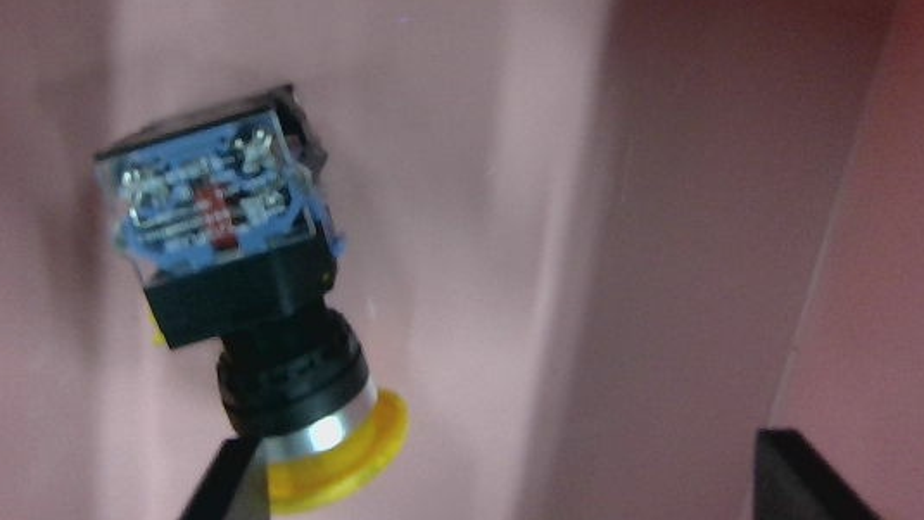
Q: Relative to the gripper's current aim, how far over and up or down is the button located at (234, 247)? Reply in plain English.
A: The alignment correction needed for the button located at (234, 247) in the gripper's frame is 4.9 cm to the left and 4.4 cm up.
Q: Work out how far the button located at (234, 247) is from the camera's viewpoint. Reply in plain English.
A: Measured from the camera, the button located at (234, 247) is 14.2 cm away.
